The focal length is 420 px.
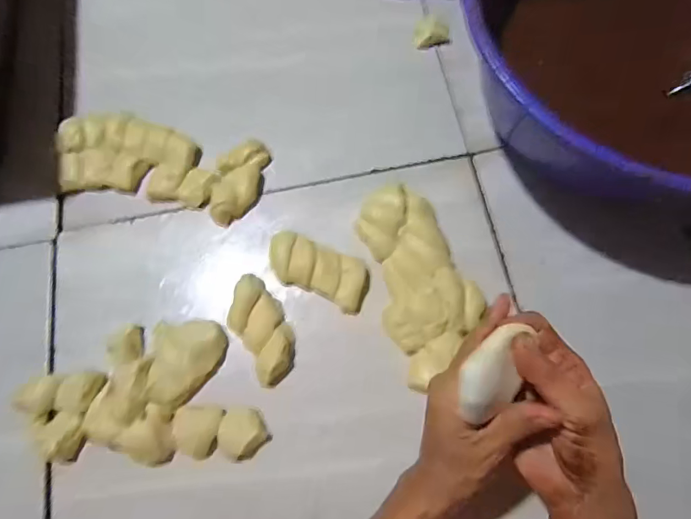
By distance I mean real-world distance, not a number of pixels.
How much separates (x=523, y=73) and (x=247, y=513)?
0.77 metres

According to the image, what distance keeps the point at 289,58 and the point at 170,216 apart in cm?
36.3

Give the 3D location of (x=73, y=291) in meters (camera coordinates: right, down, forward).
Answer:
(-0.301, 0.035, 0.479)

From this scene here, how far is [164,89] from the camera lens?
0.58 metres

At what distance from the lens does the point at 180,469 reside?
1.518ft

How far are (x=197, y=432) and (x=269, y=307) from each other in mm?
139

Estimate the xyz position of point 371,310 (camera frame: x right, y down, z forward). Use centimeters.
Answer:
(2.9, 5.6, 45.5)

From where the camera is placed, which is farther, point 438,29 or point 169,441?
point 438,29

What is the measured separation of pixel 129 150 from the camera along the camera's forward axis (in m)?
0.52

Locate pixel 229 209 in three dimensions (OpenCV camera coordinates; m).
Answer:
(-0.130, -0.056, 0.480)

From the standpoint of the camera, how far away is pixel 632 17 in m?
0.58

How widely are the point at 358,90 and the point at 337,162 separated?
0.14m

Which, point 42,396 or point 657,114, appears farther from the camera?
point 657,114

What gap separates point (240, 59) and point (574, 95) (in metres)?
0.54

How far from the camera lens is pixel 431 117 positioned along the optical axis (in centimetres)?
78.7

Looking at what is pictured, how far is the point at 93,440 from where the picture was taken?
1.385 ft

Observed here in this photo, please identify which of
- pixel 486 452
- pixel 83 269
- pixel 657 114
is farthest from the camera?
pixel 657 114

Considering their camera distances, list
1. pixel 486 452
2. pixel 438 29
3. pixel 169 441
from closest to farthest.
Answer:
pixel 486 452
pixel 169 441
pixel 438 29

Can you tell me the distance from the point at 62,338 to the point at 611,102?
2.682 ft

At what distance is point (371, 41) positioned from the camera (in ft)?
2.43

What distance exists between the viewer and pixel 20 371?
0.52m

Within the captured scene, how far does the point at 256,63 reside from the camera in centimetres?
67.0

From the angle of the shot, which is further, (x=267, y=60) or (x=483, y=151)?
(x=267, y=60)
